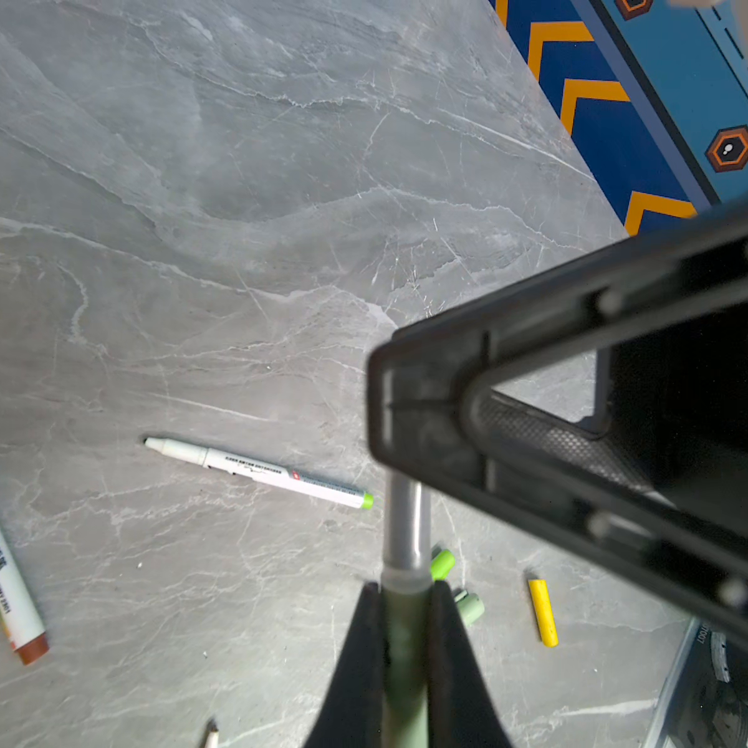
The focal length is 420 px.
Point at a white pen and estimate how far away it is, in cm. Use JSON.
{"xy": [211, 458], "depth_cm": 22.4}
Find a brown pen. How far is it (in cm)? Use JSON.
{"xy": [7, 593], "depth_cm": 17.3}
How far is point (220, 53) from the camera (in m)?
0.306
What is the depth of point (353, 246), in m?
0.316
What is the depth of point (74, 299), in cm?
22.1
